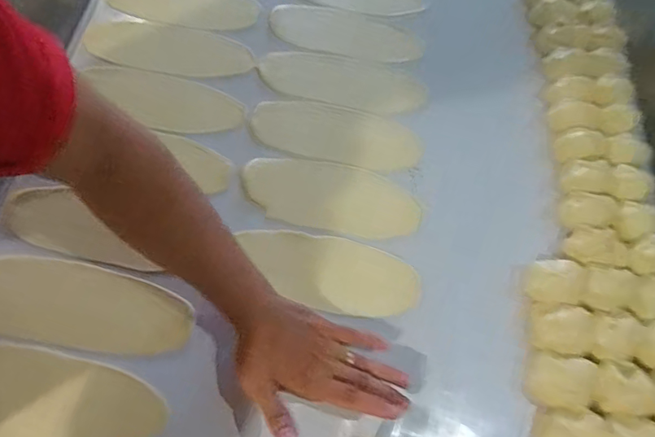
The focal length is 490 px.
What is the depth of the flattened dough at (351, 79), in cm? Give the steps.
Edges: (258, 66), (424, 98)
Actual span ≈ 23.5 cm
Span in the image = √((424 - 258)² + (98 - 66)²) = 169 px
Distance = focal length × actual span / span in the image = 490 × 23.5 / 169 = 68.1 cm
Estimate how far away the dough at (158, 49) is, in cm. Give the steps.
Edges: (82, 37), (255, 65)
Actual span ≈ 24.7 cm
Span in the image = √((255 - 82)² + (65 - 37)²) = 175 px
Distance = focal length × actual span / span in the image = 490 × 24.7 / 175 = 69.2 cm
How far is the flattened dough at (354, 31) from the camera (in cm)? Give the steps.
Edges: (269, 20), (420, 47)
Actual span ≈ 22.8 cm
Span in the image = √((420 - 269)² + (47 - 20)²) = 153 px
Distance = focal length × actual span / span in the image = 490 × 22.8 / 153 = 73.0 cm
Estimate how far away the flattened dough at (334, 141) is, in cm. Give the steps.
Edges: (250, 118), (421, 153)
Actual span ≈ 22.6 cm
Span in the image = √((421 - 250)² + (153 - 118)²) = 175 px
Distance = focal length × actual span / span in the image = 490 × 22.6 / 175 = 63.3 cm
